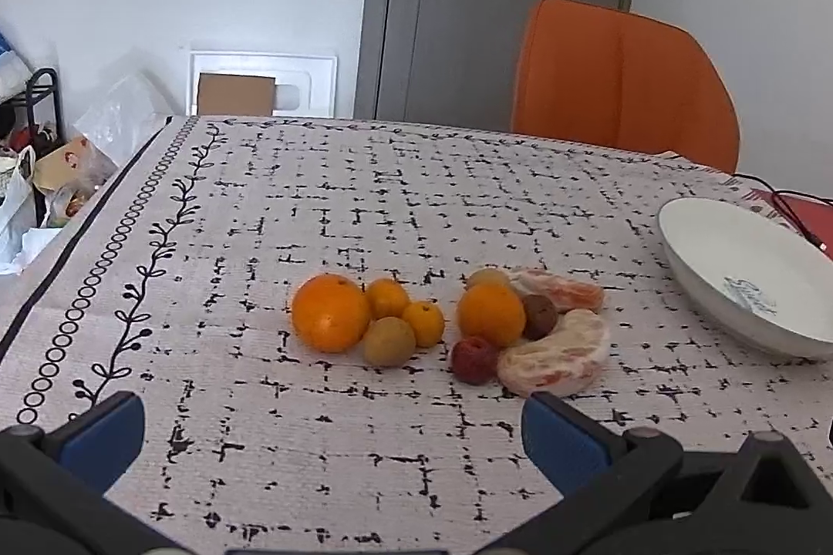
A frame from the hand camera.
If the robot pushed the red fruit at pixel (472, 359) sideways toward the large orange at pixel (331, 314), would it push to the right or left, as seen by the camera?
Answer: left
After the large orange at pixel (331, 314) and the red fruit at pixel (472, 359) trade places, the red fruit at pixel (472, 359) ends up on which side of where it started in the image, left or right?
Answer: left
